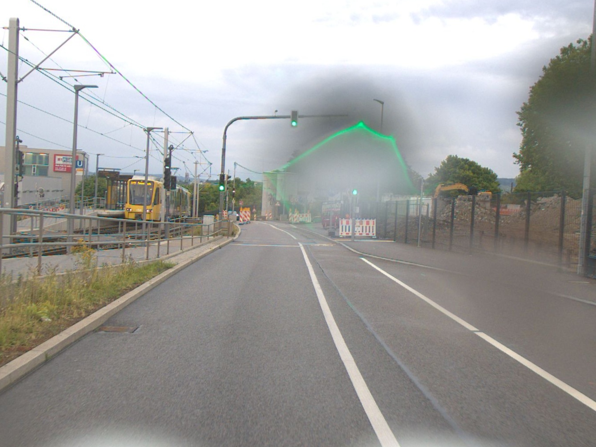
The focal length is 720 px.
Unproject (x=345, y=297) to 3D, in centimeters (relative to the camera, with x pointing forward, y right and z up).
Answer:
(1270, 83, -124)

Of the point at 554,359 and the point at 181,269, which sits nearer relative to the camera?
the point at 554,359

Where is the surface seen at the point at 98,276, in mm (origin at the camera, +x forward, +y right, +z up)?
(12121, -3401, -860)

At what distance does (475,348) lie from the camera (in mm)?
8220

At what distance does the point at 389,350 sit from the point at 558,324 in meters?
3.47

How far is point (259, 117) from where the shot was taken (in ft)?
135

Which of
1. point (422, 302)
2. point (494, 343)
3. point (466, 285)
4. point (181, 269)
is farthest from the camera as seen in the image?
point (181, 269)

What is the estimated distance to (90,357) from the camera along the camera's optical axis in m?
7.32

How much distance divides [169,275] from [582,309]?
8.28 meters

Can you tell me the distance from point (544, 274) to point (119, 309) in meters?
11.3

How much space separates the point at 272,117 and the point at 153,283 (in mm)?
28640

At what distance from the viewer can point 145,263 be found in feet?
54.1

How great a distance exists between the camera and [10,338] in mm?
7272

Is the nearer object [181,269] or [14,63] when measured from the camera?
[181,269]

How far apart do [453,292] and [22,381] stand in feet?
30.5

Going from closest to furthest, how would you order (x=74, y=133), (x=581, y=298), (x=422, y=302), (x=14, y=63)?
(x=422, y=302) < (x=581, y=298) < (x=74, y=133) < (x=14, y=63)

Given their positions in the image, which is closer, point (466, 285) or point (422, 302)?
point (422, 302)

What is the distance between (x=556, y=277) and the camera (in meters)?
17.0

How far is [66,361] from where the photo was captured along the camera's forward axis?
7.14 m

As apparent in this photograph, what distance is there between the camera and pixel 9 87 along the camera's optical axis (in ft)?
77.0

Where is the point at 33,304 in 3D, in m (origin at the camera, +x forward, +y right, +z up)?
(8.99, -3.34, -0.98)

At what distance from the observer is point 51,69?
2366 centimetres

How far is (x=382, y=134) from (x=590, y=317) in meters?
34.2
